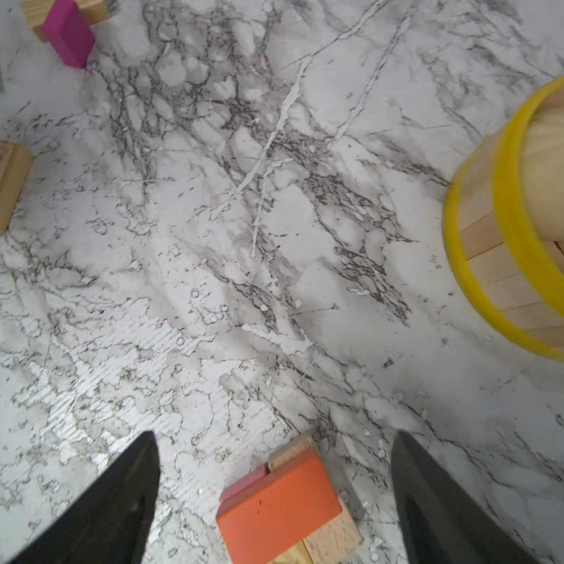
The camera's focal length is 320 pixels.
Nudging the yellow steamer basket at pixel x=474, y=273 so it sits further from the image's vertical centre line means moving it which way, right or left?
right
After turning this image 90 degrees to the right, is the yellow steamer basket at pixel x=474, y=273 in the top or bottom half?
bottom
